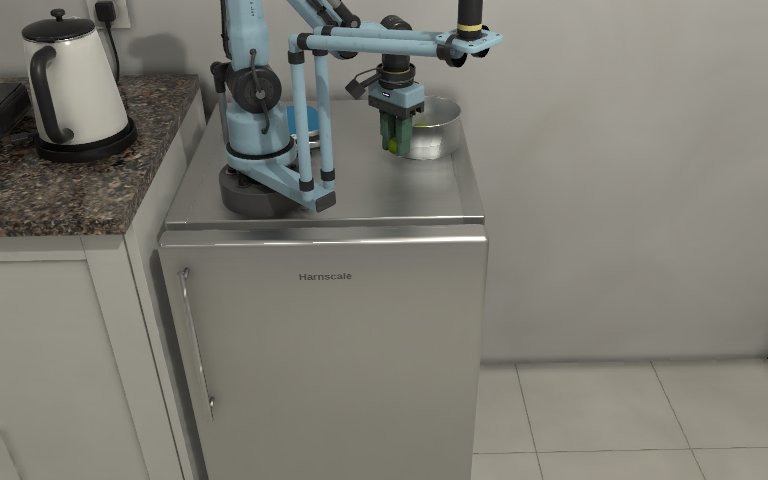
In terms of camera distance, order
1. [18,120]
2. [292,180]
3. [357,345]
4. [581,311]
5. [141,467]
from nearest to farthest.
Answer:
[292,180] < [357,345] < [18,120] < [141,467] < [581,311]

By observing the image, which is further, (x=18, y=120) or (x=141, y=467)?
(x=141, y=467)

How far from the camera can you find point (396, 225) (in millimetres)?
1266

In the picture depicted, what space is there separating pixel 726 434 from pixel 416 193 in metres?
1.205

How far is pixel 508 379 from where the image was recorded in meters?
2.124

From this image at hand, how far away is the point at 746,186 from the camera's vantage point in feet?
6.091

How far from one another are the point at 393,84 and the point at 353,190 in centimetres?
20.2

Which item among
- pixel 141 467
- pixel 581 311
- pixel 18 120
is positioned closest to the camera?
pixel 18 120

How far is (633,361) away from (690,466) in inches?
15.19

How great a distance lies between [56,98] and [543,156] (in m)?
1.093

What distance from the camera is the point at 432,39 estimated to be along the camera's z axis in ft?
2.981

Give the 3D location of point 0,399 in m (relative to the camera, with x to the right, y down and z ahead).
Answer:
(-0.743, 0.309, 1.428)

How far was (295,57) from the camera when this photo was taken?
1.007 meters

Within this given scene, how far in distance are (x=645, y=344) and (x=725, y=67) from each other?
2.745 feet

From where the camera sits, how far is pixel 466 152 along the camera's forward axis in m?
1.457

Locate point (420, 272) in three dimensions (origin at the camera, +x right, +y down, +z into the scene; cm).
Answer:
(6.2, 5.5, 124.3)

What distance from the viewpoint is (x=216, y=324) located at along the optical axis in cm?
129.8

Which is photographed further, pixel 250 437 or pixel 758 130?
pixel 758 130

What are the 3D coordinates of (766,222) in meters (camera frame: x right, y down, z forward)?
(0.995, -0.046, 1.917)

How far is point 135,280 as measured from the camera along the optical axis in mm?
1267

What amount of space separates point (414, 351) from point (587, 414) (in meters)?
0.877

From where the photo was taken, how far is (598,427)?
196.9 centimetres

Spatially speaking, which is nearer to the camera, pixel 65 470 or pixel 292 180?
pixel 292 180
